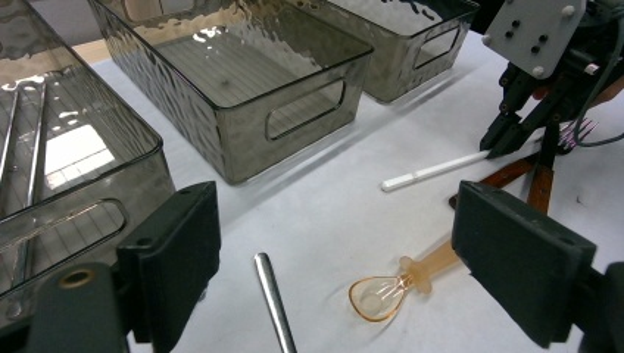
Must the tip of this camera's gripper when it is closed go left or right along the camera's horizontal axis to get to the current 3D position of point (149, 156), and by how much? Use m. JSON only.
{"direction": "left", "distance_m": 0.097}

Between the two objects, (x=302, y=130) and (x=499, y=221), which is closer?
(x=499, y=221)

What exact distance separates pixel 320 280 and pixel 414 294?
62 mm

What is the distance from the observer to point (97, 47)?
38.1 centimetres

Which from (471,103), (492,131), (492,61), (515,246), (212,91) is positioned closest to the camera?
(515,246)

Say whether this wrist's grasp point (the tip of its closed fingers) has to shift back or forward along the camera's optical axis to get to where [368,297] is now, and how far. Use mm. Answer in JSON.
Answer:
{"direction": "forward", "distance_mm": 91}

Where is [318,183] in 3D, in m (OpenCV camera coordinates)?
(0.006, 0.005, 0.266)

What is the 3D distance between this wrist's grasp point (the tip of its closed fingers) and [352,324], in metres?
0.115

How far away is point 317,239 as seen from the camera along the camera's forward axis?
231 millimetres

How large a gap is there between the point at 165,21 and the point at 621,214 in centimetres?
51.2

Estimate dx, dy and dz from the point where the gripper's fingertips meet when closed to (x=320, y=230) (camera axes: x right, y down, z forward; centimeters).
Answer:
(-0.4, 3.2, 12.2)

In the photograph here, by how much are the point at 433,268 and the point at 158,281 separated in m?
0.191

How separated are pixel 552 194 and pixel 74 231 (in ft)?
1.249

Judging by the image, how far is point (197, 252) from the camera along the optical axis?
8.0 centimetres

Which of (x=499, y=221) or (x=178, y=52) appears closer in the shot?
(x=499, y=221)

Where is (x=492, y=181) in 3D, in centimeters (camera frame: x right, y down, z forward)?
(15.4, 0.4, 27.1)

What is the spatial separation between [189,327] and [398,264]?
0.139 meters

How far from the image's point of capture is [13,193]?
23.2 centimetres

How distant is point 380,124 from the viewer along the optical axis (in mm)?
326

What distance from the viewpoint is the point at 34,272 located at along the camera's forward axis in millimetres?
195

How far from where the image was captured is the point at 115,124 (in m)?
0.248

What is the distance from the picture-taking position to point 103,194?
0.163 m

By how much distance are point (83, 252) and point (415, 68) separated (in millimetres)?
332

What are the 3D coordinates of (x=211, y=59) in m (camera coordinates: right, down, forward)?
(-0.120, -0.140, 0.380)

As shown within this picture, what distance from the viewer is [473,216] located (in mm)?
88

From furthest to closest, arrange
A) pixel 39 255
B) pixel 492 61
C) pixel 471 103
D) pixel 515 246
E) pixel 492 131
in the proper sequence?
pixel 492 61 → pixel 471 103 → pixel 492 131 → pixel 39 255 → pixel 515 246

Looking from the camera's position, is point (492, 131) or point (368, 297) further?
point (492, 131)
